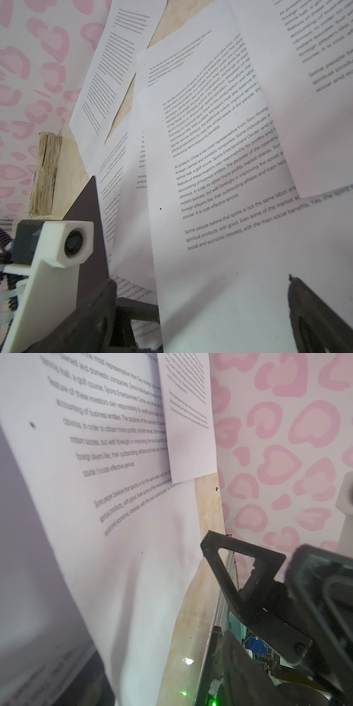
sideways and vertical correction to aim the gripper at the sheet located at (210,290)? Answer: That's 1.0 centimetres to the right and 6.2 centimetres down.
